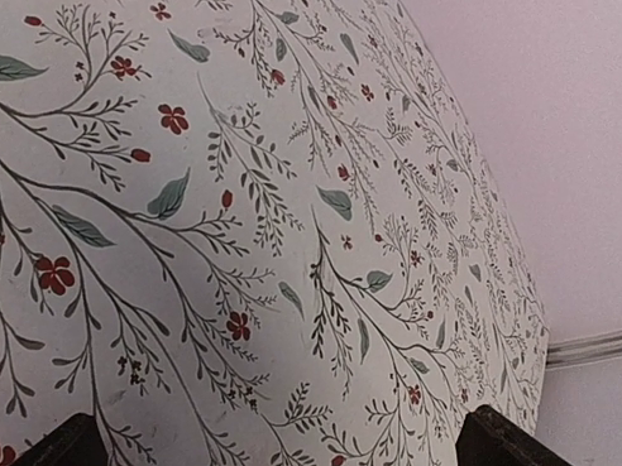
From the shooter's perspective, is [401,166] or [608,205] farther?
[608,205]

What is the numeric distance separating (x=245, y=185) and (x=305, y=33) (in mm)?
154

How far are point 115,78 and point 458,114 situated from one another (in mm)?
454

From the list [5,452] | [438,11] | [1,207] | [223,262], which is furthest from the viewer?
[438,11]

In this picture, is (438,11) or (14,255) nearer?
(14,255)

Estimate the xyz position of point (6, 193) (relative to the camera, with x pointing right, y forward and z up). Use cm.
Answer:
(-11.1, 13.0, 1.4)

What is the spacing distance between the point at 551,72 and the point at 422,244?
0.314 metres

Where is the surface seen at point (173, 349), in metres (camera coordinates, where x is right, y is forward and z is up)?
(-0.056, 0.168, -0.049)

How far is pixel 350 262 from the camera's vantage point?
27.2 centimetres

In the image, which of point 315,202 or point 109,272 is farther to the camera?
point 315,202

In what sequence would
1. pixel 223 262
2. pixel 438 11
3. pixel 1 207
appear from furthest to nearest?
1. pixel 438 11
2. pixel 223 262
3. pixel 1 207

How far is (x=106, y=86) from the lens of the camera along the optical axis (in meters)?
0.171

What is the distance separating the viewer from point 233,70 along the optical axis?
9.26 inches

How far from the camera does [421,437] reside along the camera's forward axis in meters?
0.287

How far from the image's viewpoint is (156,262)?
0.172 meters

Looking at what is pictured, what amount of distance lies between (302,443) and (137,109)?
0.185 m

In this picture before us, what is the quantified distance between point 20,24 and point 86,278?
11.7 centimetres

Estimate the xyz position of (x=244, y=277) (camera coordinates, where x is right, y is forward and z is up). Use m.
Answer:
(-0.032, 0.206, -0.021)

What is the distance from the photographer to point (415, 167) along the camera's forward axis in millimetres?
377

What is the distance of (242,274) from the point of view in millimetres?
205

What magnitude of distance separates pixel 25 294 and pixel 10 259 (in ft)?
0.046

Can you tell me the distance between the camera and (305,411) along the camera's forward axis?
0.212 meters

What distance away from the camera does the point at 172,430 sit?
157 mm
